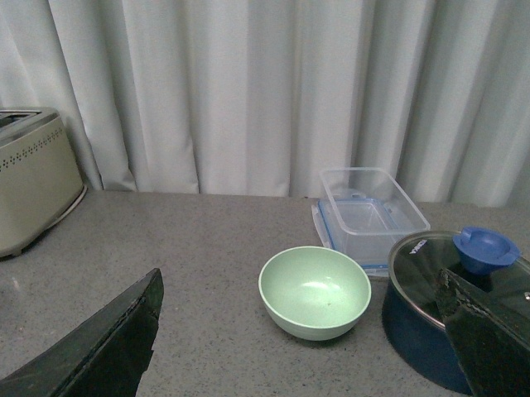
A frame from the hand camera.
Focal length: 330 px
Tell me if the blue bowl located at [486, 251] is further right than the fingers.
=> Yes.
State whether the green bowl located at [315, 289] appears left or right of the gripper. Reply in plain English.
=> With the gripper as reference, the green bowl located at [315, 289] sits to the right.
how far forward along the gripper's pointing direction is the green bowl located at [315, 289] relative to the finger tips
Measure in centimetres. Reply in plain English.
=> The forward distance from the fingertips along the approach axis to the green bowl located at [315, 289] is 25.0 cm.
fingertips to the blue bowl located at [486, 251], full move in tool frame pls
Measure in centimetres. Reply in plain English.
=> Measured from the fingertips in the gripper frame, the blue bowl located at [486, 251] lies 21.1 cm right, 13.5 cm down and 18.2 cm forward.
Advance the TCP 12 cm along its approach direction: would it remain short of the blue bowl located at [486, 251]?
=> Yes.
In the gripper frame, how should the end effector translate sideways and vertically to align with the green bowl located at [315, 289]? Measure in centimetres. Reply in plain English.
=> Aligning the claw with the green bowl located at [315, 289] in the gripper's own frame takes 5.9 cm right and 25.4 cm down.
